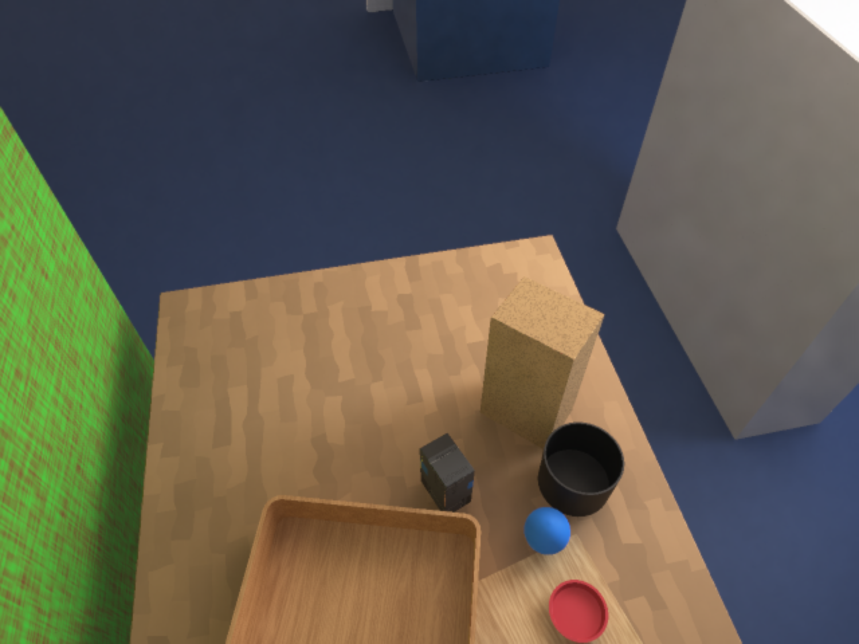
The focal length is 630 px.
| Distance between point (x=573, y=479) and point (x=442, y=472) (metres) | 0.205 m |
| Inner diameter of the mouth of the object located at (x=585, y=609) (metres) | 0.063 m |
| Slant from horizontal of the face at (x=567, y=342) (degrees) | 0 deg |
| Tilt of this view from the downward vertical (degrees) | 39 deg |
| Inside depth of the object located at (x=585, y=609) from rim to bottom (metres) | 0.010 m |
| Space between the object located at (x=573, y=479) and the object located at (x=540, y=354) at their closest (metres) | 0.005 m |
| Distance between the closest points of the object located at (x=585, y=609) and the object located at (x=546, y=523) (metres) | 0.032 m |
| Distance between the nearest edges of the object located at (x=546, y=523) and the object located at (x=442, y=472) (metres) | 0.076 m |
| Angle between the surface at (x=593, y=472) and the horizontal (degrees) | 0 deg |
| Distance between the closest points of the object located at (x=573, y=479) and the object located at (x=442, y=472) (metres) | 0.093 m |
